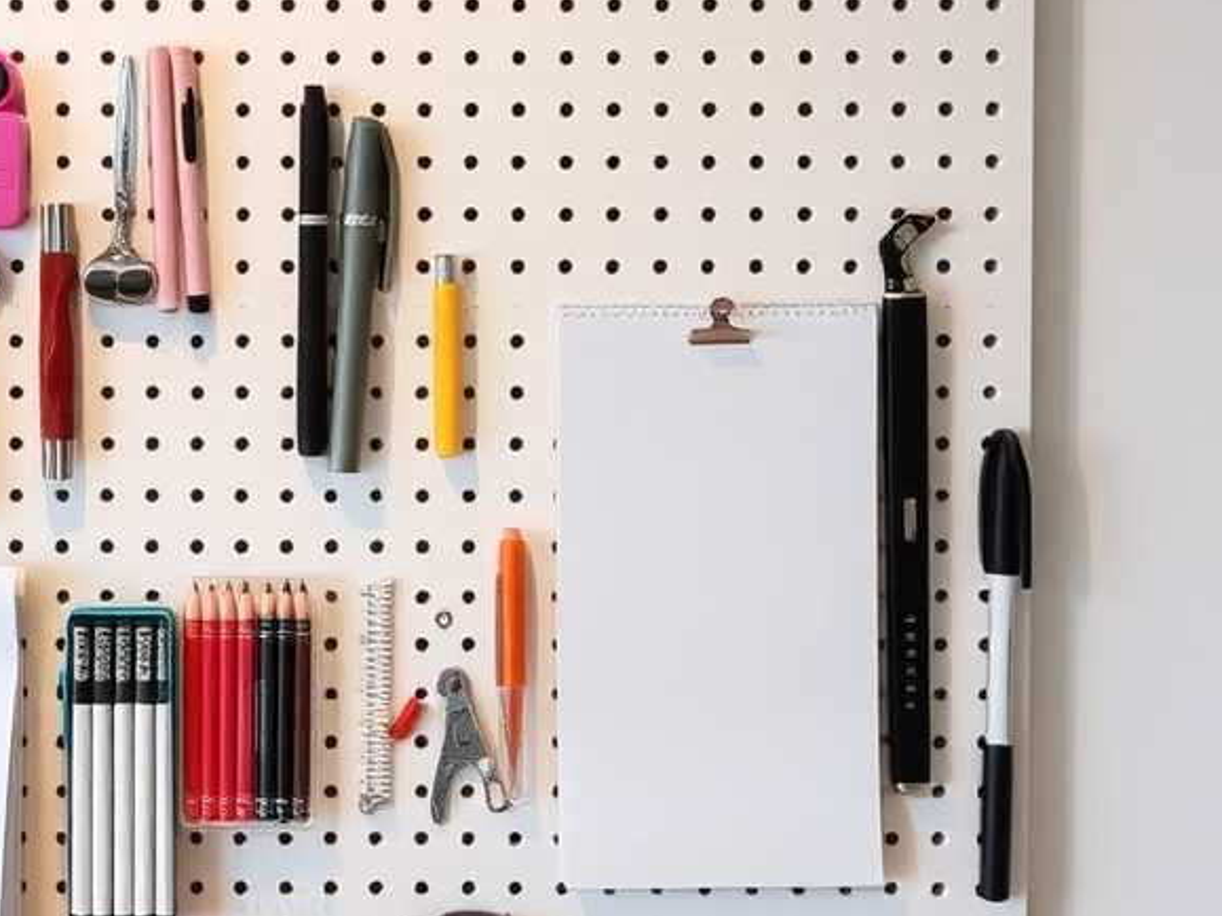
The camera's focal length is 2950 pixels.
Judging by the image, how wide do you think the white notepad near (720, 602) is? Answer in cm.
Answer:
10.9 cm
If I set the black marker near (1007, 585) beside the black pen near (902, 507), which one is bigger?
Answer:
the black pen
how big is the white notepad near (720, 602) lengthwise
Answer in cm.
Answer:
19.5 cm
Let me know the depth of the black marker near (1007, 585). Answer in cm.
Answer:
100.5 cm
